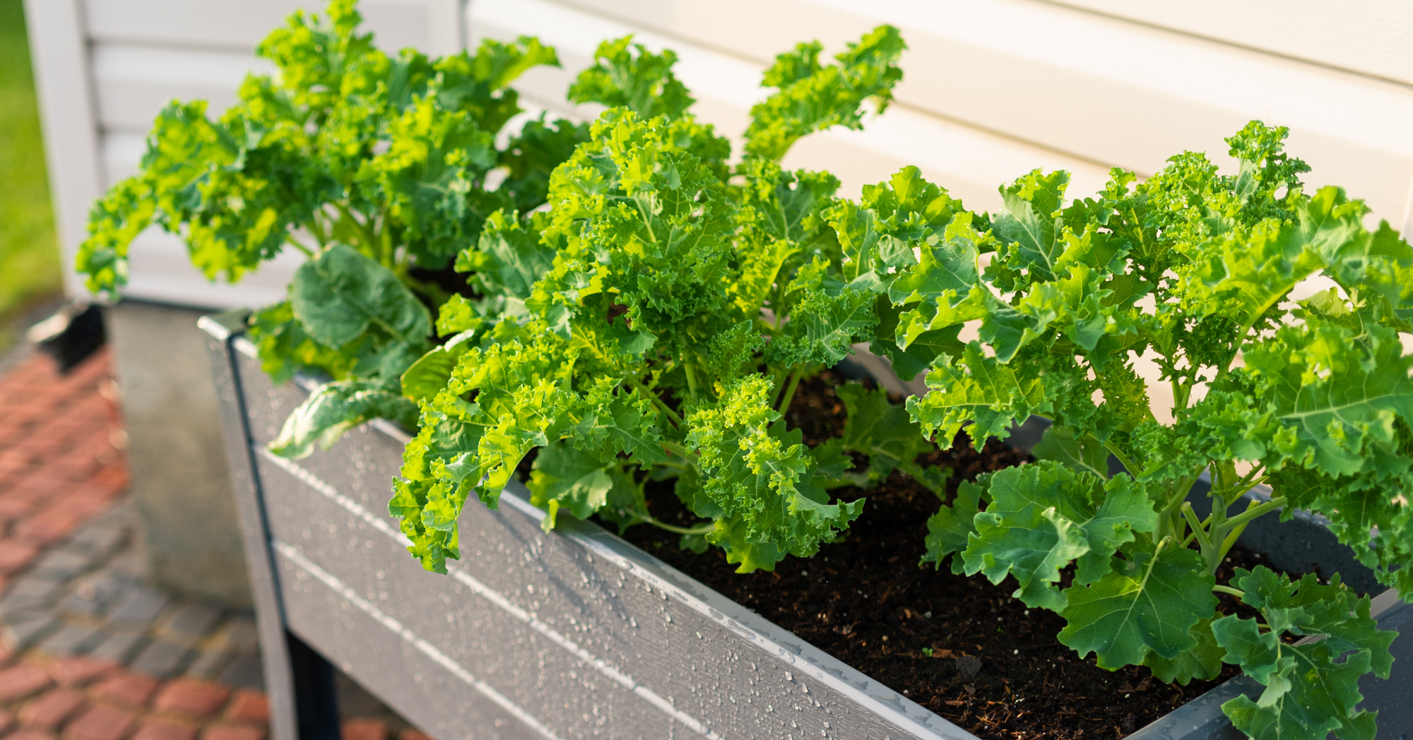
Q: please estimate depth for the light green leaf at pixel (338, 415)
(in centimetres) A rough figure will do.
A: 139 centimetres
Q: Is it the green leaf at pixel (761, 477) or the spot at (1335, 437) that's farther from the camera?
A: The green leaf at pixel (761, 477)
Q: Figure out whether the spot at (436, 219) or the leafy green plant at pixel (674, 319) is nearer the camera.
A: The leafy green plant at pixel (674, 319)
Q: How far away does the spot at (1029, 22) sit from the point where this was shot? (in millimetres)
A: 1509 millimetres
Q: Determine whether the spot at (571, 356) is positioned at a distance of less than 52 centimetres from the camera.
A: No
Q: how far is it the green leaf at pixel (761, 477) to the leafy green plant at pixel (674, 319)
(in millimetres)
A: 139 millimetres
